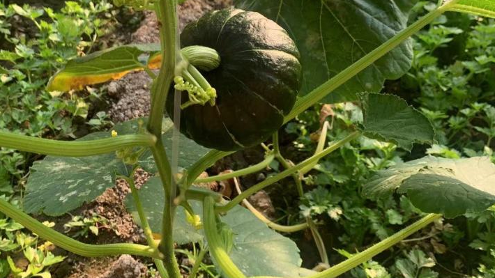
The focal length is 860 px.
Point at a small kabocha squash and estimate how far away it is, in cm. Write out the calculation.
Pixel: (240, 80)
Endpoints: (222, 150), (256, 12)
Span in the image = sqrt((256 - 222)^2 + (150 - 12)^2) = 142 px
Actual span ≈ 14.0 cm
Distance from the camera = focal length * actual span / span in the image = 860 * 14.0 / 142 = 84.8 cm
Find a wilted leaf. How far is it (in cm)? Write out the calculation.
Pixel: (100, 67)
Endpoints: (47, 85), (157, 48)
Span in the image = sqrt((157 - 47)^2 + (85 - 48)^2) = 116 px
Actual span ≈ 11.8 cm
Distance from the camera = focal length * actual span / span in the image = 860 * 11.8 / 116 = 87.5 cm
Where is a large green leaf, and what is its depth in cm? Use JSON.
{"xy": [341, 4], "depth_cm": 108.9}
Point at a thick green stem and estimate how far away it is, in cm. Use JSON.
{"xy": [164, 5], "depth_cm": 69.5}
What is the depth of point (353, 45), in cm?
106.8
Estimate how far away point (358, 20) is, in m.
1.072
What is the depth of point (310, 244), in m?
1.352
